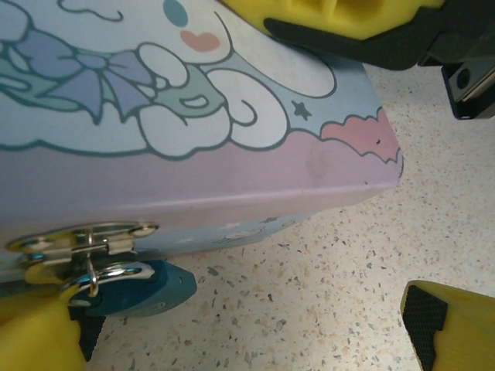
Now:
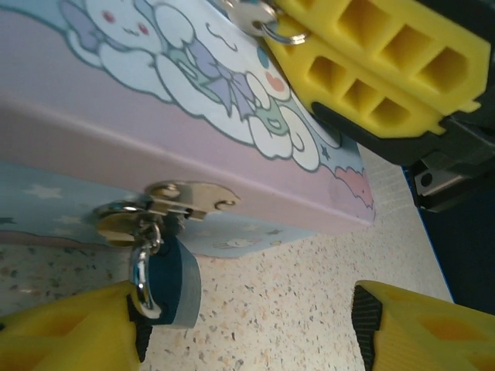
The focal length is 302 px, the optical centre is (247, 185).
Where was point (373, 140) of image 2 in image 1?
[354, 46]
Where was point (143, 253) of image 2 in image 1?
moved
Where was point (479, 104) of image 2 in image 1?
out of view
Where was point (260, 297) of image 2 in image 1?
[298, 253]
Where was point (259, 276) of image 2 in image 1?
[295, 231]
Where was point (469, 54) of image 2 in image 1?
out of view
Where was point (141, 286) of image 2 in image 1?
moved
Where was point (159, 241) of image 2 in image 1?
moved
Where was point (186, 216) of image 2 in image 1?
moved
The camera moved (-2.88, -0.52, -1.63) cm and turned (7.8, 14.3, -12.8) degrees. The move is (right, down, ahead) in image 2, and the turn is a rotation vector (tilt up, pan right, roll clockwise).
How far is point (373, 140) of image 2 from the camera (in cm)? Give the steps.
Match in image 1: (354, 46)
Lens distortion: small
Without the rotation = (354, 46) rotated by (-7.8, -14.3, 12.8) degrees = (293, 116)
Shift in x = 293 - 373 = -80 px
Pixels from centre = 293 - 247 = 46 px
Depth = (focal length × move right - pixels from centre × move ahead) / shift = (302 × (-2.88) - 46 × (-1.63)) / (-80) = (-869.76 - (-74.98)) / (-80) = -794.78 / (-80) = 9.9 cm
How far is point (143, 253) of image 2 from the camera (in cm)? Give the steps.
Match in image 1: it moved, so can't triangulate
Depth ≈ 7.4 cm
